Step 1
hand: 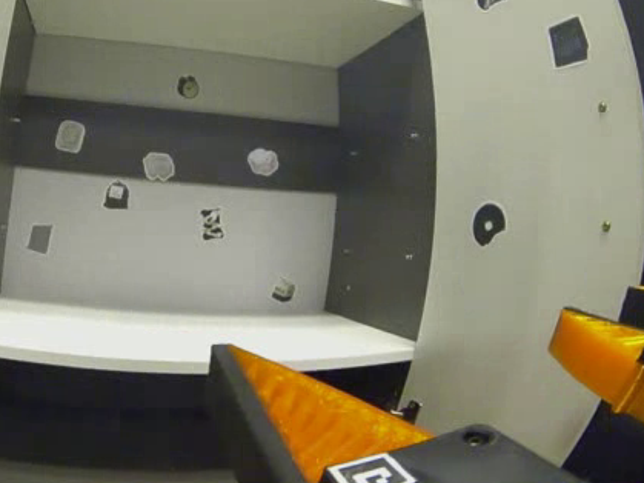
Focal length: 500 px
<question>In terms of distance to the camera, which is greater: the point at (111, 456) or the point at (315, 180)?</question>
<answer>the point at (315, 180)</answer>
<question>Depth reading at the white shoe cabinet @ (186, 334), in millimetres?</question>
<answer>541 mm</answer>
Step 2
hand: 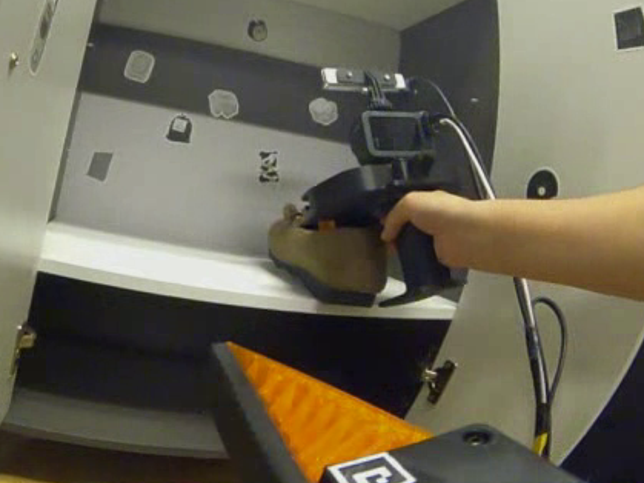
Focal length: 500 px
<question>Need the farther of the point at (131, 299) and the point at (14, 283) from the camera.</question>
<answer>the point at (131, 299)</answer>
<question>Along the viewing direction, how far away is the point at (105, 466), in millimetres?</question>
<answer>589 mm</answer>
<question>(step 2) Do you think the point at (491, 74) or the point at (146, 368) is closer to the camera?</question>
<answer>the point at (491, 74)</answer>
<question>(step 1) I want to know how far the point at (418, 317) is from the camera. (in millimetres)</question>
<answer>559 mm</answer>
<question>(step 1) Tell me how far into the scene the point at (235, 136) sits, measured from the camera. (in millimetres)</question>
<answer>697 mm</answer>
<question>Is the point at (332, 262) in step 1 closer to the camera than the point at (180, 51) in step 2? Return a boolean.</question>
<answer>false</answer>
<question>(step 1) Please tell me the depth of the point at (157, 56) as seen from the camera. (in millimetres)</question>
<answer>623 mm</answer>
